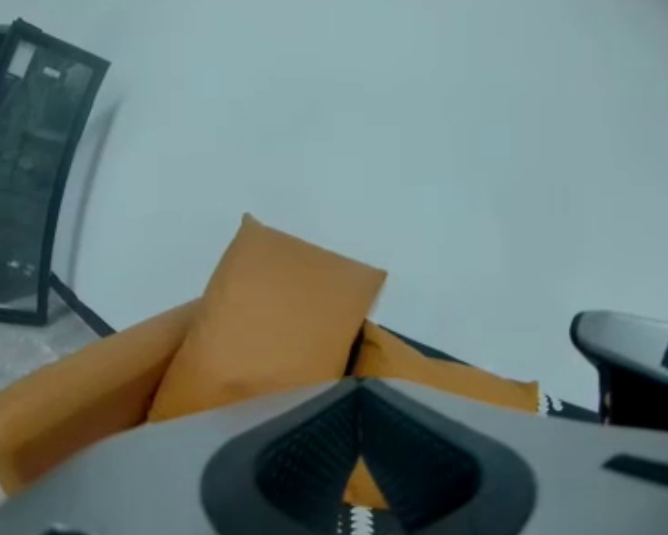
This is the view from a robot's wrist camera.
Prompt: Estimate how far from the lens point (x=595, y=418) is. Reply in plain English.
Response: From where the picture was taken, point (x=595, y=418) is about 655 millimetres away.

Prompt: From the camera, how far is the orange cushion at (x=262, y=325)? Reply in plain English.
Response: Judging by eye, the orange cushion at (x=262, y=325) is 537 millimetres from the camera.

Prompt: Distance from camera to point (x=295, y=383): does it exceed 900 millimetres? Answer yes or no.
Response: no

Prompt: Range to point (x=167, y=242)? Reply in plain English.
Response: In camera coordinates, point (x=167, y=242) has a depth of 837 millimetres.

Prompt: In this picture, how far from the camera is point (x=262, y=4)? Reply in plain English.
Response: From the lens, point (x=262, y=4) is about 651 millimetres away.

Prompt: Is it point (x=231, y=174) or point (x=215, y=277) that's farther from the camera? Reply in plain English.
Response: Between point (x=231, y=174) and point (x=215, y=277), the greater distance from the camera belongs to point (x=231, y=174).

